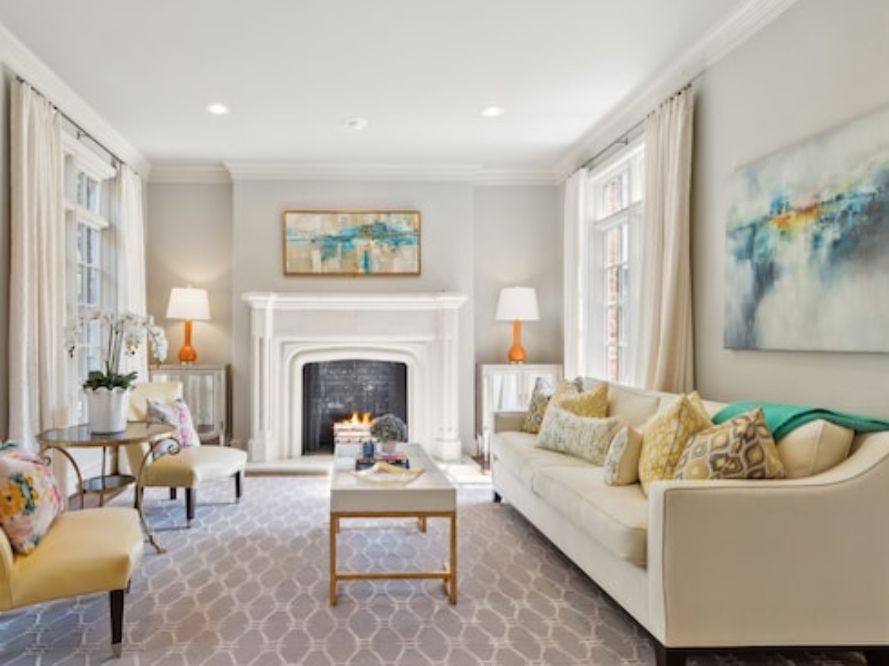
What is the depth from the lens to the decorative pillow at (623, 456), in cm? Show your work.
Opposite edges: (626, 426), (619, 486)
Physical size across the line of sight ≈ 30.0 cm
Apparent size = √((626 − 619)² + (486 − 426)²) = 60 px
Focal length ≈ 580 px
Distance = focal length × physical size / apparent size = 580 × 30.0 / 60 = 290.0 cm
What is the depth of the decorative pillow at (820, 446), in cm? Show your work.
Opposite edges: (780, 458), (854, 434)
Physical size across the line of sight ≈ 29.1 cm
Apparent size = √((854 − 780)² + (458 − 434)²) = 78 px
Distance = focal length × physical size / apparent size = 580 × 29.1 / 78 = 216.4 cm
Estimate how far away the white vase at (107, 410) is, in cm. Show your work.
Opposite edges: (104, 387), (104, 434)
Physical size across the line of sight ≈ 26.0 cm
Apparent size = 434 − 387 = 47 px
Distance = focal length × physical size / apparent size = 580 × 26.0 / 47 = 320.9 cm
